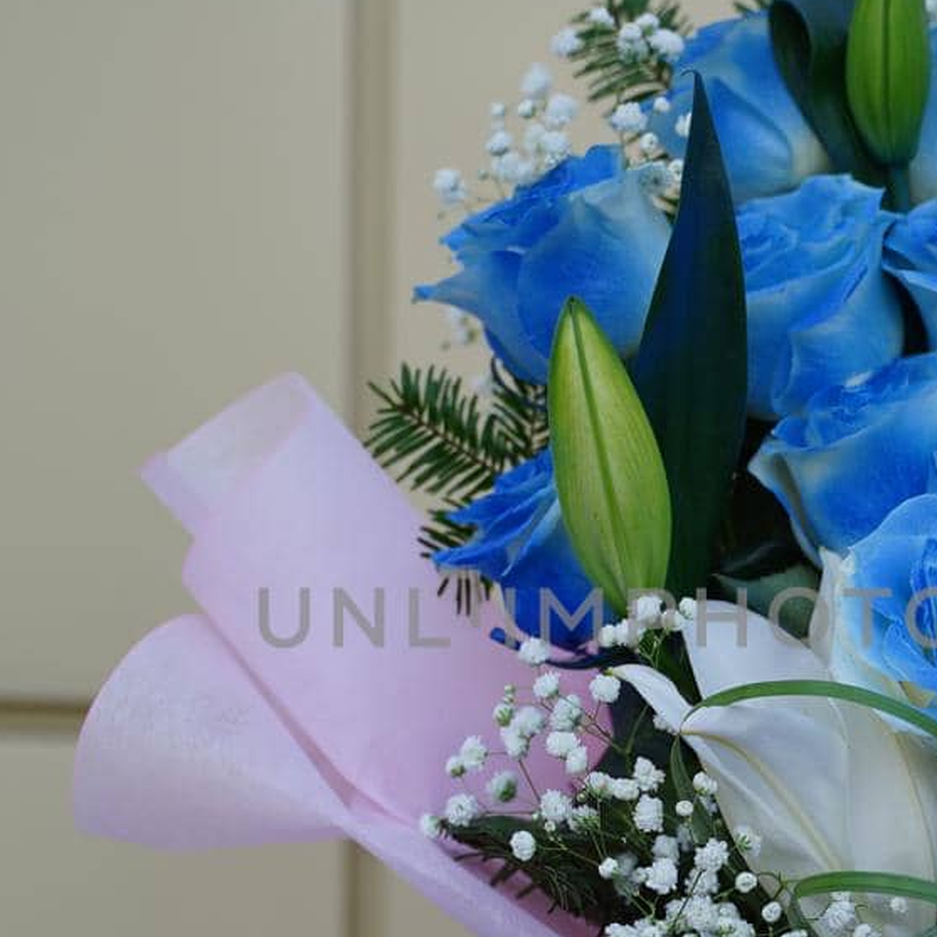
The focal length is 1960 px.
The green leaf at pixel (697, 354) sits 0.362 m from the camera.
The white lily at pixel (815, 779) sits 0.360 m from the camera.
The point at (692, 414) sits 0.366 m from the camera.
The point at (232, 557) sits 0.428 m from the camera.
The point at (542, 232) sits 0.381 m from the camera.
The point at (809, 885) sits 0.351 m from the camera.
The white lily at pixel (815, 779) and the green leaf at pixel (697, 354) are 0.081 m apart.
